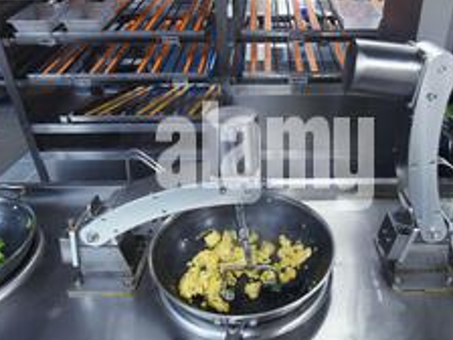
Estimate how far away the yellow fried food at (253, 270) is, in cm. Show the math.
Edges: (178, 291), (312, 250)
True size ≈ 36.2 cm
Apparent size = √((312 − 178)² + (291 − 250)²) = 140 px
Focal length ≈ 410 px
Distance from the camera = focal length × true size / apparent size = 410 × 36.2 / 140 = 106.0 cm
